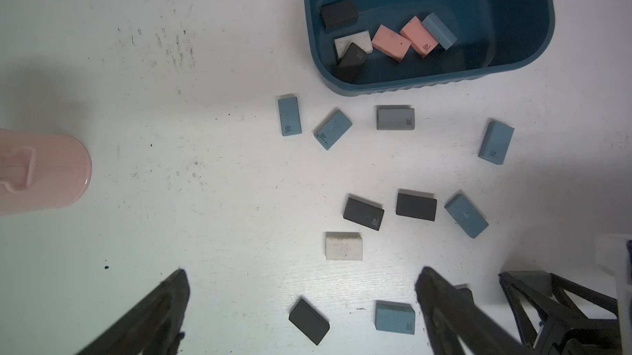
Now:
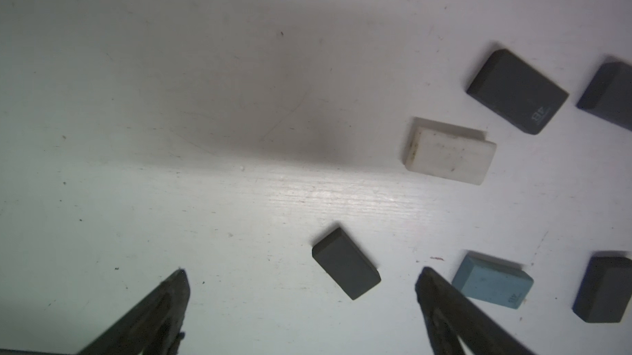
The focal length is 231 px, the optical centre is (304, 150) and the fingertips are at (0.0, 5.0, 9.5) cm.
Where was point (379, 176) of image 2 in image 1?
[315, 265]
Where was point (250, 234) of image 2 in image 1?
[254, 312]
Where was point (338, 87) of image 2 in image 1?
[286, 224]
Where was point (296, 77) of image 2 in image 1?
[266, 224]
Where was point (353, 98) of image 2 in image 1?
[293, 228]
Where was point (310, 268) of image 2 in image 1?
[291, 329]
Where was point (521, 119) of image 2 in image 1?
[368, 225]
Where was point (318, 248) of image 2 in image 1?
[291, 314]
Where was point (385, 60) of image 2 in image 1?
[304, 209]
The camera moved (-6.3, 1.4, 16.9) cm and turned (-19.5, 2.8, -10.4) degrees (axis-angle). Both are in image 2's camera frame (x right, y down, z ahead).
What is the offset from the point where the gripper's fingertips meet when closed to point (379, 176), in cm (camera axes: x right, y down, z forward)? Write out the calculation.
In image 1: (315, 265)
Lens distortion: small
With the camera's turn undone = (315, 265) rotated by (19.5, -2.8, 10.4) degrees = (291, 178)
Parallax in x = 291 - 379 = -88 px
Pixels from centre = 291 - 304 = -13 px
Depth = (focal length * move right - pixels from centre * move ahead) / parallax = (231 * (-6.3) - (-13) * 16.9) / (-88) = (-1455.3 - (-219.7)) / (-88) = -1235.6 / (-88) = 14.0 cm
Right of the camera = (x - centre x) * depth / focal length = (379 - 304) * 14.0 / 231 = 4.5 cm
Down from the camera = (y - centre y) * depth / focal length = (176 - 150) * 14.0 / 231 = 1.6 cm
From the fingertips = (right, down, depth) - fingertips = (4.5, 1.6, 14.0) - (0.0, 5.0, 9.5) = (4.5, -3.4, 4.5) cm
Would closing now pinch that exact spot? no
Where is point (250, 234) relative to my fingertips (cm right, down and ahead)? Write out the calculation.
In image 1: (254, 312)
Lens distortion: small, but non-square pixels can throw off triangulation
Depth by eye ≈ 15.8 cm
Right of the camera ≈ -3.7 cm
Down from the camera ≈ 5.4 cm
From the fingertips = (right, down, depth) - fingertips = (-3.7, 5.4, 15.8) - (0.0, 5.0, 9.5) = (-3.7, 0.4, 6.3) cm
Would closing now pinch that exact spot? no
